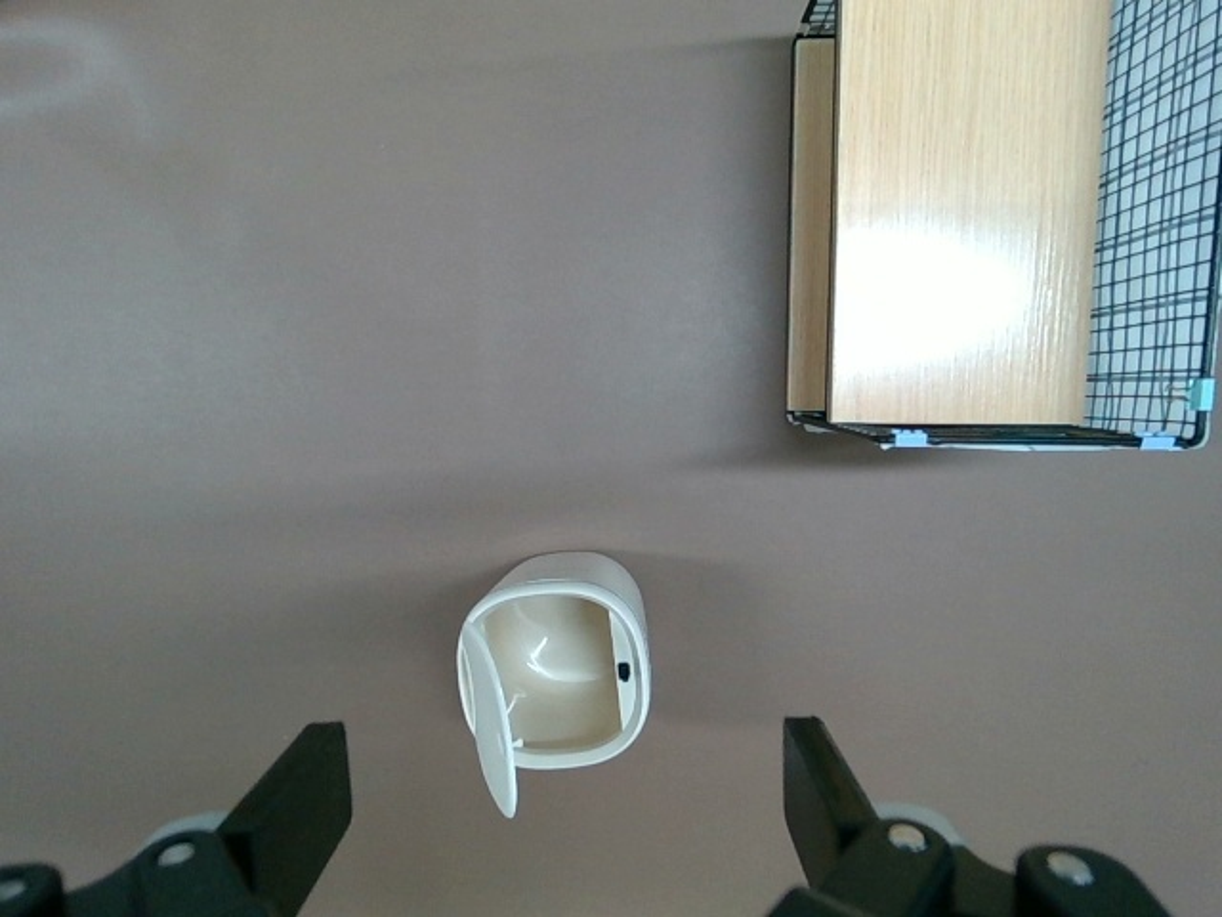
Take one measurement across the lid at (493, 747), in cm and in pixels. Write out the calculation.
True span: about 12.1 cm
Edges: (477, 628), (503, 813)
Span in pixels = sqrt((503 - 477)^2 + (813 - 628)^2) = 187 px
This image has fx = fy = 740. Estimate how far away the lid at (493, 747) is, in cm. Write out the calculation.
Distance = focal length * true span / span in pixels = 740 * 12.1 / 187 = 47.9 cm
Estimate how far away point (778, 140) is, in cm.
59.7
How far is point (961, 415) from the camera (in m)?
0.46
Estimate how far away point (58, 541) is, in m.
0.66
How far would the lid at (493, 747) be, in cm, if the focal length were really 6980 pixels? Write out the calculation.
Distance = focal length * true span / span in pixels = 6980 * 12.1 / 187 = 451.6 cm
